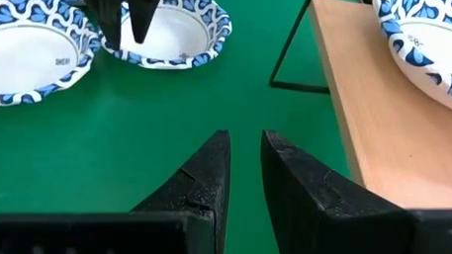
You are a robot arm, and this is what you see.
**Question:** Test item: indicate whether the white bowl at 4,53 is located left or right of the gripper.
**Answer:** left

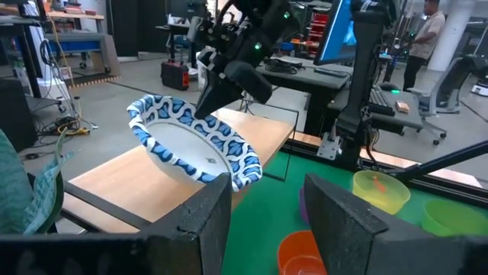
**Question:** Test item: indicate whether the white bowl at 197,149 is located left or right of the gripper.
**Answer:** left

